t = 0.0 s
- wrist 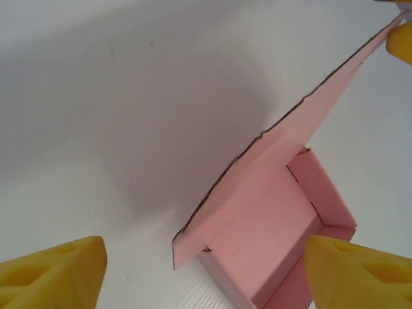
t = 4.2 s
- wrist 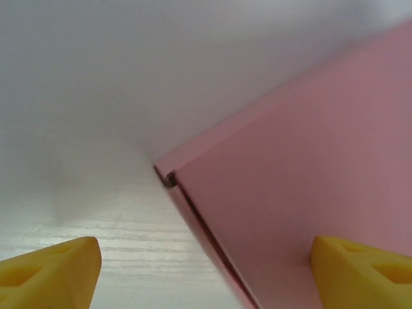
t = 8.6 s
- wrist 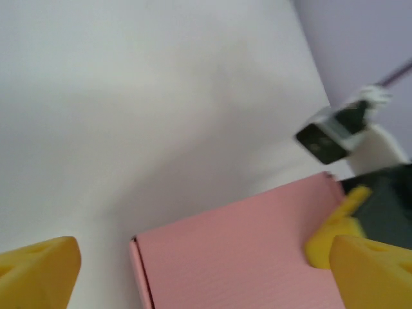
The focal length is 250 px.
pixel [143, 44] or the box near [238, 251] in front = The box near [238, 251]
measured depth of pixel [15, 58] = 0.172 meters
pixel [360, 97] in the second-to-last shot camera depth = 0.101 meters
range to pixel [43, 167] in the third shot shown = 0.165 meters
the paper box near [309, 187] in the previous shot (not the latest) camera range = 0.098 meters
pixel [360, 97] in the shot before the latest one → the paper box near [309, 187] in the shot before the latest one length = 0.042 meters
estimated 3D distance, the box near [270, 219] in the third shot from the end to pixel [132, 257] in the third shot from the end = 0.146 meters
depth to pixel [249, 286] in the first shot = 0.243 meters
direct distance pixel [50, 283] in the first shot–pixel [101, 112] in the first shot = 0.178 meters
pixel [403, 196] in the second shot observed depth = 0.107 meters
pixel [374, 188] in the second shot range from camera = 0.104 meters
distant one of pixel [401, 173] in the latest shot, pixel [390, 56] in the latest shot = Pixel [390, 56] in the latest shot
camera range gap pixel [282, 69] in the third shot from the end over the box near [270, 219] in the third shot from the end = 0.055 meters
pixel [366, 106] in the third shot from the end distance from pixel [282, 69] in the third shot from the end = 0.168 meters
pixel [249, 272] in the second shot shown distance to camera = 0.095 meters
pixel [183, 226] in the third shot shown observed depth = 0.166 meters
